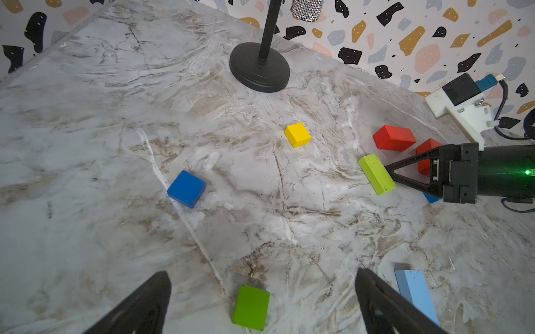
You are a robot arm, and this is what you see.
### If the green block at column 250, row 307 were exchanged with the light-blue brick at column 414, row 289, would the green block at column 250, row 307 have to travel rightward in the camera's view?
A: yes B: no
A

### To touch the green block at column 250, row 307 and then the light-blue brick at column 414, row 289, should the gripper travel to the right or left?
A: left B: right
B

